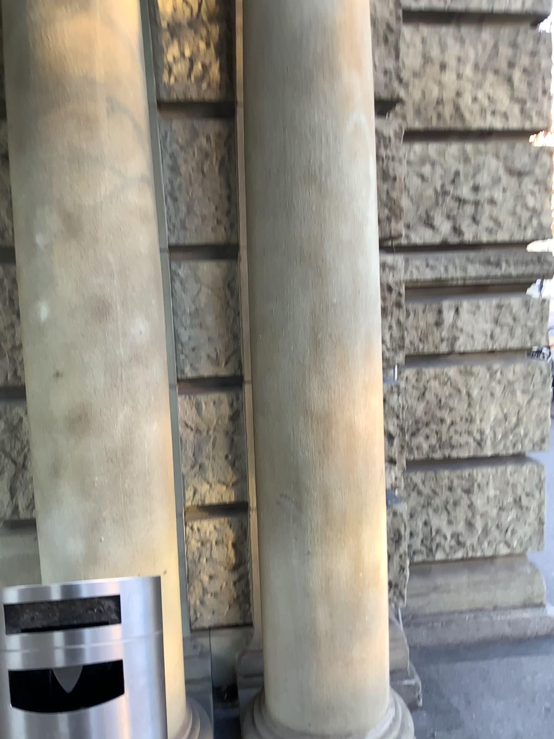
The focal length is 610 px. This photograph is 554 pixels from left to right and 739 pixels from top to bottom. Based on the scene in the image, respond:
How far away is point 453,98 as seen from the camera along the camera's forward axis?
109 inches

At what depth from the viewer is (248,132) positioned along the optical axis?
5.87 feet

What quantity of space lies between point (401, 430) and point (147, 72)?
189cm

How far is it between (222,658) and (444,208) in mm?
2167

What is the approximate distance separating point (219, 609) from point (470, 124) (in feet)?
7.84

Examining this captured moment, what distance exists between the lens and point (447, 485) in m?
2.98

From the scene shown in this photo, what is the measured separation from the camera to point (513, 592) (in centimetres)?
307

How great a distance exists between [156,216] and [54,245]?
0.32 m

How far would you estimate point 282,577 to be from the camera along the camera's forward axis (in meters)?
1.87

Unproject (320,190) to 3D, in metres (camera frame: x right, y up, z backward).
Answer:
(0.12, 0.47, -1.70)

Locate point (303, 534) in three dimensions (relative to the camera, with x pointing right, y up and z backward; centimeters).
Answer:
(8, -51, -181)

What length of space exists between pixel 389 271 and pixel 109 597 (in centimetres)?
200

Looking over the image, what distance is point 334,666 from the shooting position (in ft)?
6.03

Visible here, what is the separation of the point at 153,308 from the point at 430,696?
2.06 meters

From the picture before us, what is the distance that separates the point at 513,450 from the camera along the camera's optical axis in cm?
300

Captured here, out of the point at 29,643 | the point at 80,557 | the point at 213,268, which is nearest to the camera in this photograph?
the point at 29,643

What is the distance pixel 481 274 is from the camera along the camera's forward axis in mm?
2875

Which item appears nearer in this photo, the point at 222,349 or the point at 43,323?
the point at 43,323

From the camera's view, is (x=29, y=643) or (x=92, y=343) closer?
(x=29, y=643)

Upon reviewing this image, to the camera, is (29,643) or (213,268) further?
(213,268)

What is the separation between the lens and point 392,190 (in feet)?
9.23

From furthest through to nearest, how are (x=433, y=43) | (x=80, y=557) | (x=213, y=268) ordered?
(x=433, y=43)
(x=213, y=268)
(x=80, y=557)

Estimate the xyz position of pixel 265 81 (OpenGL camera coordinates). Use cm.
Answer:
(-3, 78, -171)
